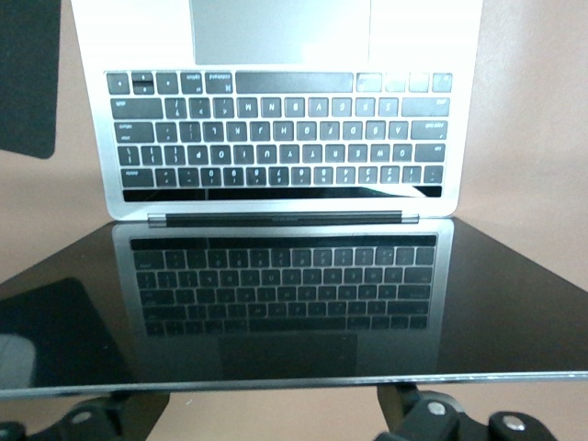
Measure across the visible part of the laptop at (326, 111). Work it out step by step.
Physical span ≈ 30.1 cm
Edge pixels: (92, 111), (468, 111)
Apparent span = 468 − 92 = 376 px
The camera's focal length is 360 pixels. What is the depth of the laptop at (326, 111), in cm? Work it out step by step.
Depth = focal length × physical span ÷ apparent span = 360 × 30.1 ÷ 376 = 28.8 cm
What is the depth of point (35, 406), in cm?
36.3
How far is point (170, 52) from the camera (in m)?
0.267
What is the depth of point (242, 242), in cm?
26.0
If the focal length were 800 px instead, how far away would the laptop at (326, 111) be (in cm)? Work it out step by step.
Depth = focal length × physical span ÷ apparent span = 800 × 30.1 ÷ 376 = 64.0 cm
